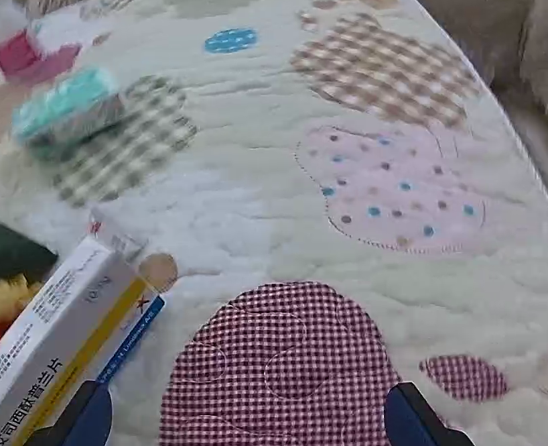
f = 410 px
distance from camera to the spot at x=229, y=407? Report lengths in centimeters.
14.4

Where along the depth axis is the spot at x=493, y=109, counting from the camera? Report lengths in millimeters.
234

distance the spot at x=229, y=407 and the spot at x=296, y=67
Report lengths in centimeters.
21.4

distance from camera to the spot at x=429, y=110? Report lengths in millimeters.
231

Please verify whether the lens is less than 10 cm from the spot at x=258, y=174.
No.

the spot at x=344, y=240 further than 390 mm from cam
No.

